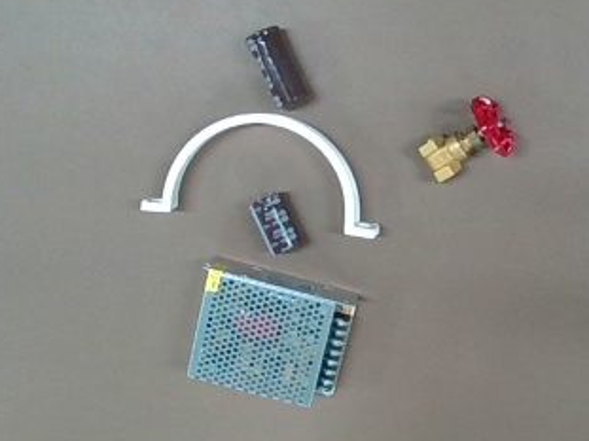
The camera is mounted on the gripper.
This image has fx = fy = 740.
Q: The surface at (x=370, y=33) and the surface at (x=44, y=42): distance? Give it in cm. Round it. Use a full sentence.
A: The real-world distance between the surface at (x=370, y=33) and the surface at (x=44, y=42) is approximately 27 cm.
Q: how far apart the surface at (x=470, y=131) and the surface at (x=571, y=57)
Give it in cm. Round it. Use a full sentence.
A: The distance from the surface at (x=470, y=131) to the surface at (x=571, y=57) is 10 cm.
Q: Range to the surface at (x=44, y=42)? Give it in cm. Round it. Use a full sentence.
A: From the look of it, the surface at (x=44, y=42) is 65 cm from the camera.
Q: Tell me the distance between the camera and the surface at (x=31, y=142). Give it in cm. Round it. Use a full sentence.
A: From the look of it, the surface at (x=31, y=142) is 66 cm from the camera.
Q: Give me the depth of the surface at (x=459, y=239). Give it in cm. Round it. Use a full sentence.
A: The surface at (x=459, y=239) is at a depth of 62 cm.
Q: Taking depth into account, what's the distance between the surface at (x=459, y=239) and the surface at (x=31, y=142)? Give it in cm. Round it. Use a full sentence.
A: A straight line from the surface at (x=459, y=239) to the surface at (x=31, y=142) would be 38 cm long.
